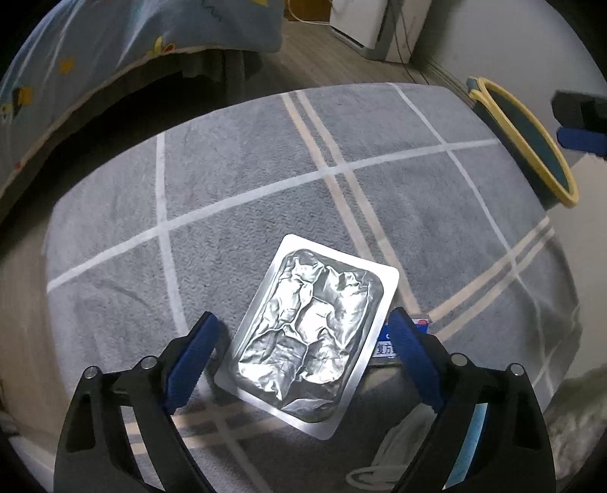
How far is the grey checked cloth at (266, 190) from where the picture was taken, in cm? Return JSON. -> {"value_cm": 14.8}
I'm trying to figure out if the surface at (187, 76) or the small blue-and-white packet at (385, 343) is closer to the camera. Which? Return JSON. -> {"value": "small blue-and-white packet at (385, 343)"}
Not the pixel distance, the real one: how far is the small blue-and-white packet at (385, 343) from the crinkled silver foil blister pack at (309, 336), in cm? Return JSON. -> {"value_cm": 4.4}
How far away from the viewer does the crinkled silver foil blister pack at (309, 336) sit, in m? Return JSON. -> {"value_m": 0.119}
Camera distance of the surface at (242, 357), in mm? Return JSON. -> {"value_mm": 113}
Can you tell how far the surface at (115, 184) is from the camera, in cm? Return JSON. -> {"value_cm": 14.0}
